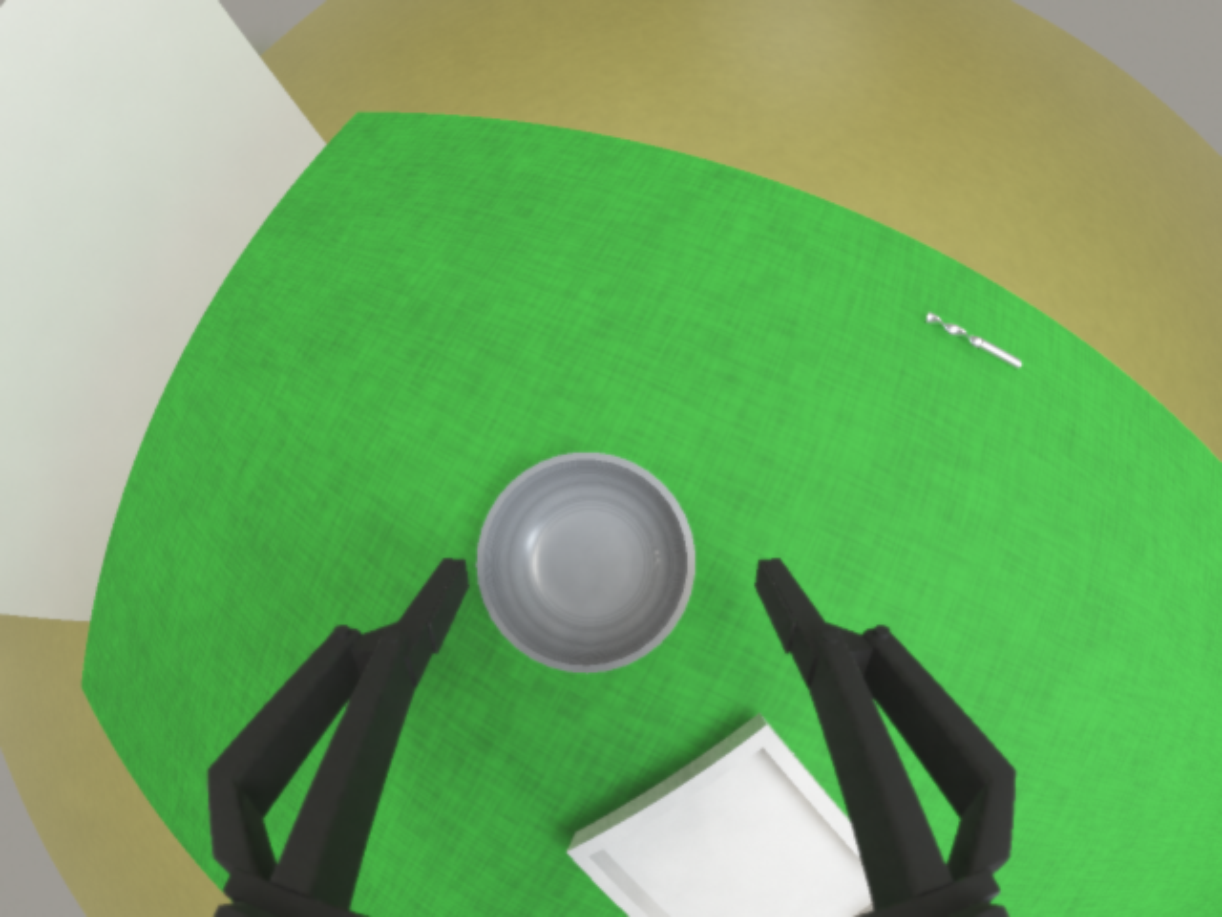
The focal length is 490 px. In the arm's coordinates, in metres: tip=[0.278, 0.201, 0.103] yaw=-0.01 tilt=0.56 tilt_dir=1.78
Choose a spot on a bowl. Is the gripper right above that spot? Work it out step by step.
Bowl: at (585, 562)
Where the gripper would land: (628, 577)
Offset right in the image ≈ -0.018 m
Offset up in the image ≈ 0.006 m
Image right, in the arm's axes = (cos(yaw), sin(yaw)) = (cos(-0.01), sin(-0.01)) = (1.000, -0.010)
Image up, in the arm's axes = (-sin(yaw), cos(yaw)) = (0.010, 1.000)
Move = offset right × image right + offset up × image up = -0.018 × (1.000, -0.010) + 0.006 × (0.010, 1.000) = (-0.018, 0.006) m
New position = tip + move = (0.278, 0.201) + (-0.018, 0.006) = (0.260, 0.207) m
Distance to move = √((-0.018)² + 0.006²) = 0.019 m
Lined up (within 0.02 m)? 0.019 < 0.02, so yes
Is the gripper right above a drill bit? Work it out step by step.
Drill bit: at (976, 342)
Where the gripper would land: (628, 577)
Offset right in the image ≈ 0.188 m
Offset up in the image ≈ 0.110 m
Image right, in the arm's axes = (cos(yaw), sin(yaw)) = (cos(-0.01), sin(-0.01)) = (1.000, -0.010)
Image up, in the arm's axes = (-sin(yaw), cos(yaw)) = (0.010, 1.000)
Move = offset right × image right + offset up × image up = 0.188 × (1.000, -0.010) + 0.110 × (0.010, 1.000) = (0.189, 0.108) m
New position = tip + move = (0.278, 0.201) + (0.189, 0.108) = (0.467, 0.309) m
Distance to move = √(0.189² + 0.108²) = 0.218 m
Lined up (within 0.02 m)? 0.218 ≥ 0.02, so no
